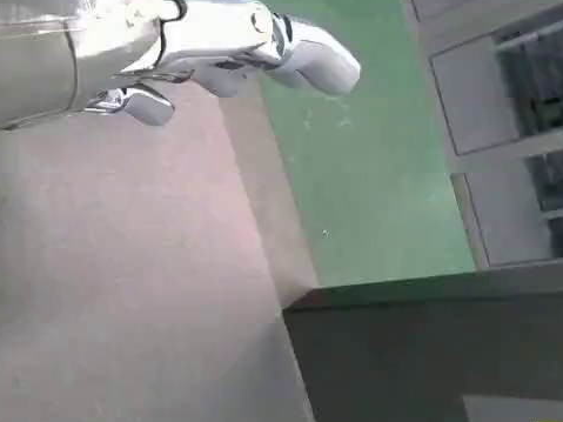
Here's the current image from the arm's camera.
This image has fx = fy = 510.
Query: Tell me how far into the scene the surface at <402, 409> sits, measured from the camera. I need it in meters.
Result: ~0.268 meters
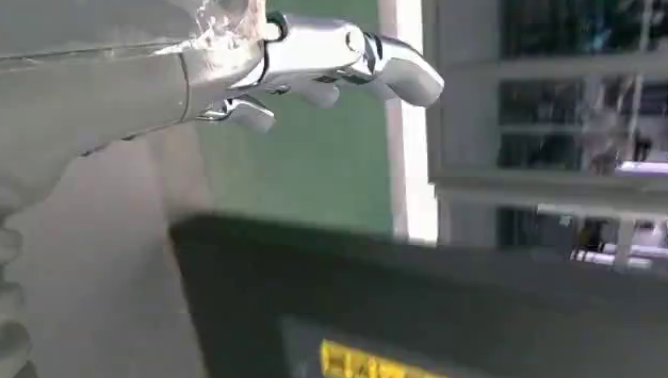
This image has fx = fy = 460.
Query: Tell me how far into the scene the surface at <442, 279> sits, measured from the camera. I need it in meters.
Result: ~0.219 meters
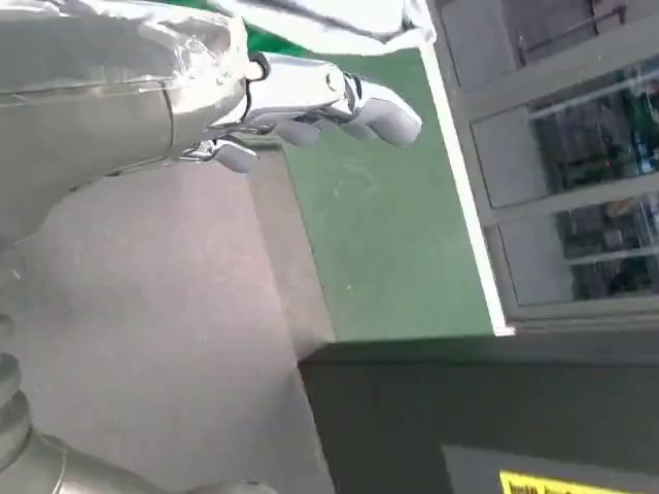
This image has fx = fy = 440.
Query: Tell me how far into the scene the surface at <146, 325> sits, measured from the camera. I need it in meters.
Result: ~0.224 meters
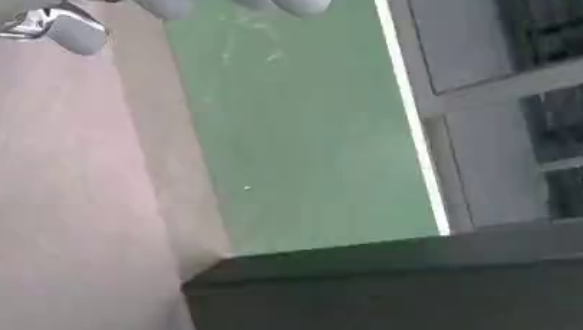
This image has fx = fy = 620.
Query: Tell me how far into the scene the surface at <442, 290> sits, measured from the camera. I need it in meters.
Result: ~0.232 meters
